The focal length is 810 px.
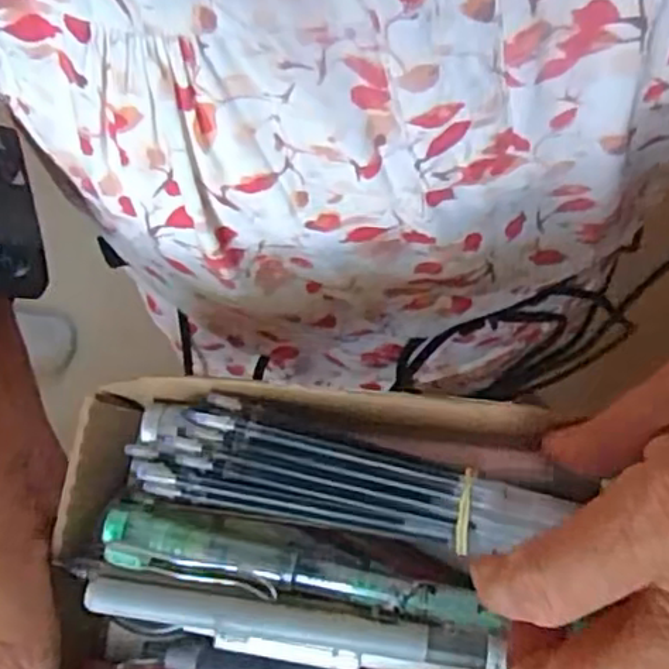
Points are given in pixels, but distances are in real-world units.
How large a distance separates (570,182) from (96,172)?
163 mm

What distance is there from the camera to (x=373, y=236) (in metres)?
0.28

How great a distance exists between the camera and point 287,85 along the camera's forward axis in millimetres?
226

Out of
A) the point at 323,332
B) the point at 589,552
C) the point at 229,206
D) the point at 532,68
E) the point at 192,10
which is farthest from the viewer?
the point at 323,332

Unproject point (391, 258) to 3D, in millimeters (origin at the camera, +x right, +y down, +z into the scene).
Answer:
(21, -28, 297)

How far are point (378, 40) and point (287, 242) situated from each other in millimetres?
82

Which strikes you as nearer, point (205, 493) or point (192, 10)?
point (192, 10)

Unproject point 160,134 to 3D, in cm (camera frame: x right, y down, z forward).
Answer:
(-5.1, -5.8, 23.4)

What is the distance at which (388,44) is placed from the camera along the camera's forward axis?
0.715 ft

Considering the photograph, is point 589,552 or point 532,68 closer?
point 589,552

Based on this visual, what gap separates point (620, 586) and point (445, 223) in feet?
0.47

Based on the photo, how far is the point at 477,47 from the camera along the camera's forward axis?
22.3 centimetres

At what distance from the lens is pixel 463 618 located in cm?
23.0

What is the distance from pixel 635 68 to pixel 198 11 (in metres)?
0.12

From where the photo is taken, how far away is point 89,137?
0.24m

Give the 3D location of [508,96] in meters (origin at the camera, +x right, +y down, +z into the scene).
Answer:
(0.052, -0.071, 0.241)

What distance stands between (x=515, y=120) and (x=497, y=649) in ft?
0.51

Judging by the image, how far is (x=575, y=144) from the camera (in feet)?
0.87

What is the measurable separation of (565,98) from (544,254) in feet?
0.30

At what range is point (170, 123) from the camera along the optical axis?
23.1cm

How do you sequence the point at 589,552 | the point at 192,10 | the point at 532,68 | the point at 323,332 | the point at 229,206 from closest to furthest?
the point at 589,552 → the point at 192,10 → the point at 532,68 → the point at 229,206 → the point at 323,332

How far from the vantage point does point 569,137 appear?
0.866 feet

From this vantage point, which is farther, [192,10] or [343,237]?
[343,237]
